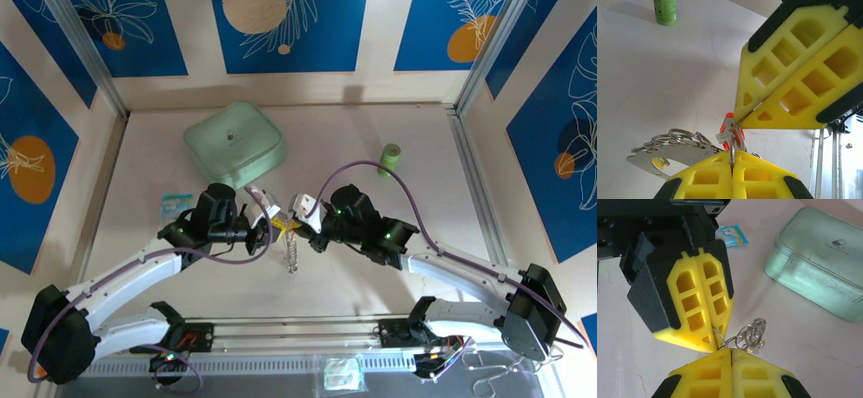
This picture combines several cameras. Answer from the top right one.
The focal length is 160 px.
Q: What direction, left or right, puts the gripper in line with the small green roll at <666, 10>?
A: left
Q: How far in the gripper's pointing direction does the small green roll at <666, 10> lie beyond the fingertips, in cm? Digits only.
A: 36.7
